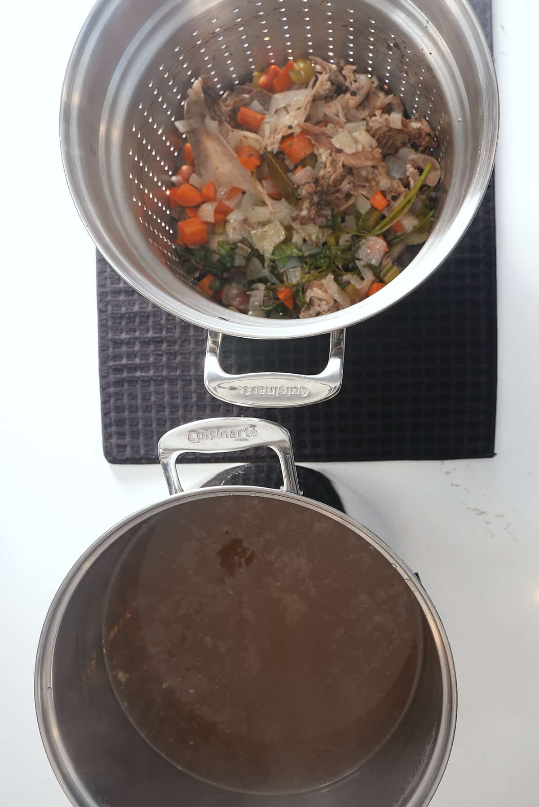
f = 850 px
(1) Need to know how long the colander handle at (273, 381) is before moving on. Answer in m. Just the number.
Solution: 0.087
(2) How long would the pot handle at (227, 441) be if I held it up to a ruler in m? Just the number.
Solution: 0.079
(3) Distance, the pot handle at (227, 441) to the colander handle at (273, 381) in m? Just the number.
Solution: 0.056
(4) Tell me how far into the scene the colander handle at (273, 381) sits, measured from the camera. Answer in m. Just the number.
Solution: 0.530
